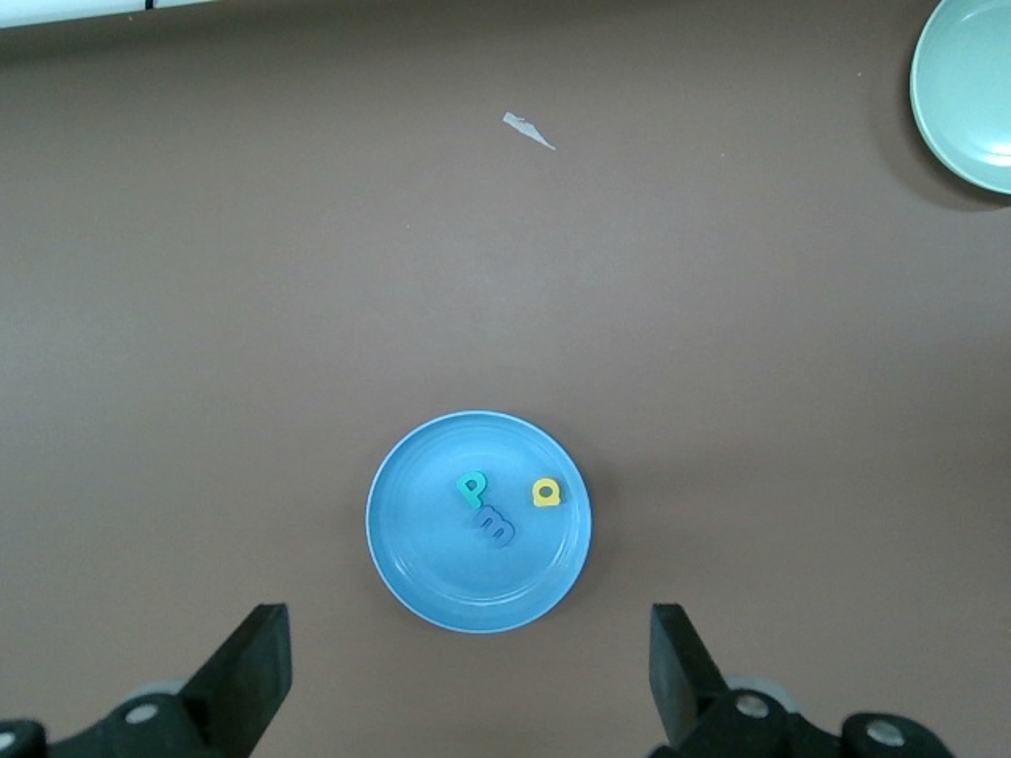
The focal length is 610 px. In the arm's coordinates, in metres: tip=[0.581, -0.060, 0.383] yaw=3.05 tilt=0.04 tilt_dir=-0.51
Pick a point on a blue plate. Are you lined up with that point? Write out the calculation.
Blue plate: at (416, 551)
Where the gripper would land: (516, 427)
Error right in the picture ≈ -0.094 m
Error up in the picture ≈ -0.113 m
Picture right, in the arm's axes = (cos(yaw), sin(yaw)) = (cos(3.05), sin(3.05)) = (-0.996, 0.091)
Picture up, in the arm's axes = (-sin(yaw), cos(yaw)) = (-0.091, -0.996)
Move = error right * picture right + error up * picture up = -0.094 * (-0.996, 0.091) + (-0.113) * (-0.091, -0.996) = (0.104, 0.104) m
Target = tip + move = (0.581, -0.060) + (0.104, 0.104) = (0.685, 0.044) m
Length of the move = sqrt(0.104^2 + 0.104^2) = 0.147 m
Lined up (within 0.02 m)? 0.147 >= 0.02, so no
